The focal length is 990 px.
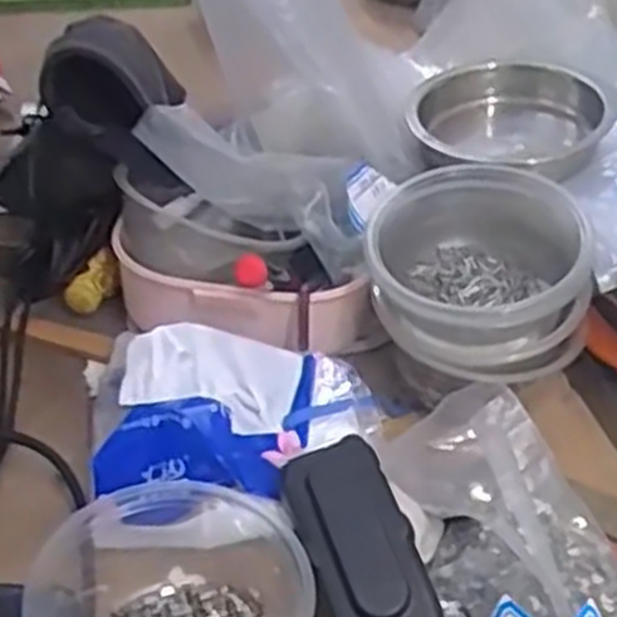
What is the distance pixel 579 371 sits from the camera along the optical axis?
56.3 cm

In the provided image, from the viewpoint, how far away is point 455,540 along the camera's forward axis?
46.7 cm

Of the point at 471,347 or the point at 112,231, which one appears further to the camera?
the point at 112,231

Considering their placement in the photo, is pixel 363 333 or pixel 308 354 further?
pixel 363 333

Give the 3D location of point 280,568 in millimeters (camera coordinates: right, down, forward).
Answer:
(-13, 121, 453)

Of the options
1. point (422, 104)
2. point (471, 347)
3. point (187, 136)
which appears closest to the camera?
point (471, 347)

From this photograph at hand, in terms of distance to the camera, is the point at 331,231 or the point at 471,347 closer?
the point at 471,347

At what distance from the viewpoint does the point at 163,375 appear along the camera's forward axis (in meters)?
0.47

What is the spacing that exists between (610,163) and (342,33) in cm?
17.5

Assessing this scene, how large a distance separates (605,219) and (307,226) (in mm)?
164

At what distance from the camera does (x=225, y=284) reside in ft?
1.76

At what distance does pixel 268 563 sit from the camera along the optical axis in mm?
458

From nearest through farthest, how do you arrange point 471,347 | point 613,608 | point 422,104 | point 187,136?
point 613,608
point 471,347
point 187,136
point 422,104

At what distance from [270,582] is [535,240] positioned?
248 mm

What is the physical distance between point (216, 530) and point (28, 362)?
0.16 m

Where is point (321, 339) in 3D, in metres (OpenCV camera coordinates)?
(0.007, 0.018, 0.557)

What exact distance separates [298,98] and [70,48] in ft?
0.49

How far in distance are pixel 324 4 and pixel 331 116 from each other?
0.07 m

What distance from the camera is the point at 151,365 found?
46.5 cm

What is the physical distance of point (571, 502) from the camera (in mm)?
473

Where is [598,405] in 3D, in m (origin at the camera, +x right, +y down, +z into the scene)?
(0.167, 0.055, 0.559)

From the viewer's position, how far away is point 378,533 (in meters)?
0.45

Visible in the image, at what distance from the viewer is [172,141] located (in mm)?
562
